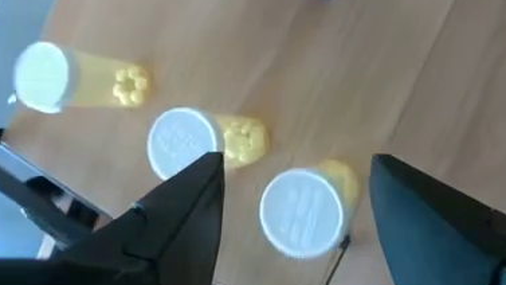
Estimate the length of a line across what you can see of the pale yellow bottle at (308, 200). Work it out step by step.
True span ≈ 3.9 cm
Endpoints: (301, 168), (321, 255)
Apparent span = √((321 - 301)² + (255 - 168)²) = 89 px
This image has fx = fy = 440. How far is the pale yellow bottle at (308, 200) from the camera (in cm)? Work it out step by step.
Depth = focal length · true span / apparent span = 440 · 3.9 / 89 = 19.3 cm
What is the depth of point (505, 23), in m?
0.30
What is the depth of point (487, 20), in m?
0.31
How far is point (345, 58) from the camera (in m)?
0.34
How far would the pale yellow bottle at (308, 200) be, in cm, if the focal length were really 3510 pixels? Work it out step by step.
Depth = focal length · true span / apparent span = 3510 · 3.9 / 89 = 153.8 cm
